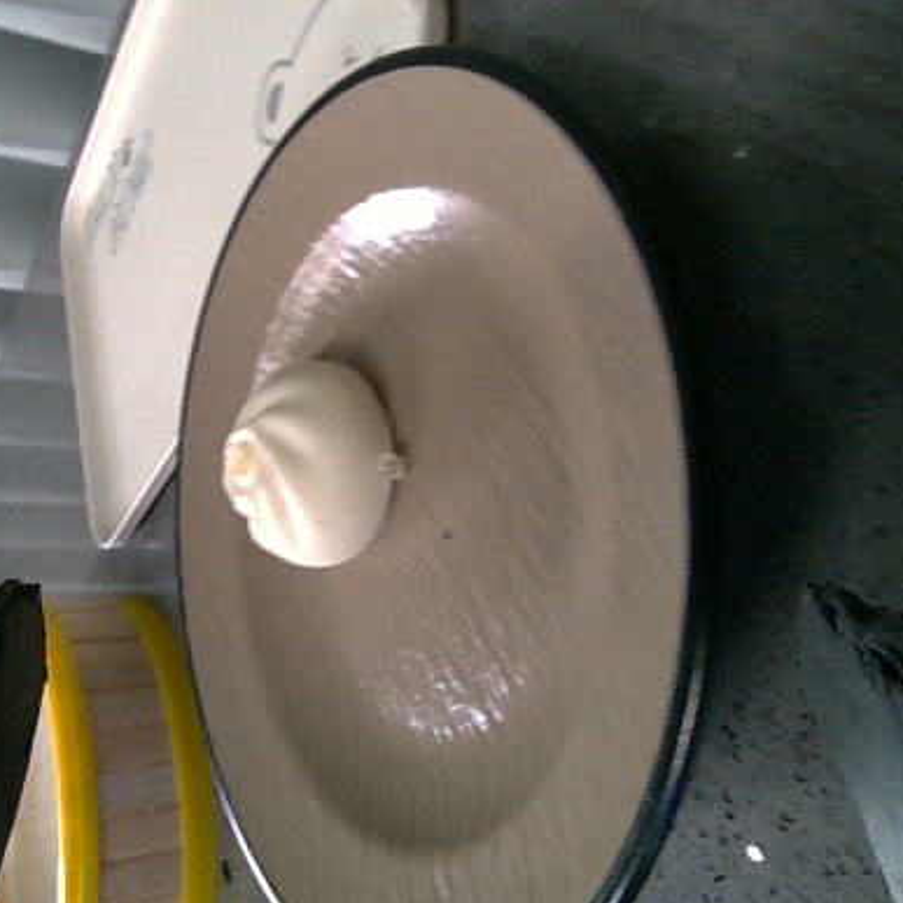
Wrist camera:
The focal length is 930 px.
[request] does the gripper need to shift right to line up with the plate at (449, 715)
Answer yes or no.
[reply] Yes
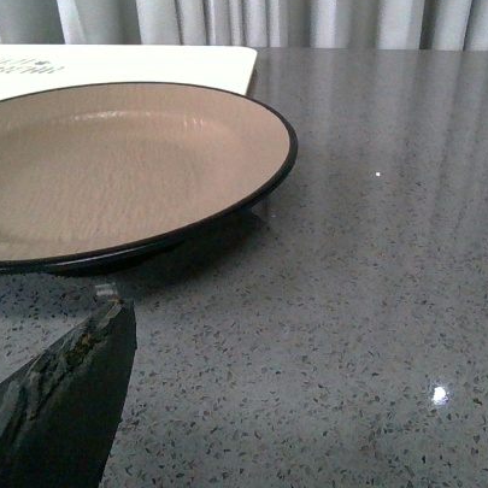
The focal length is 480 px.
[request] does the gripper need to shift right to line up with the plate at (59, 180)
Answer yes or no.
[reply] No
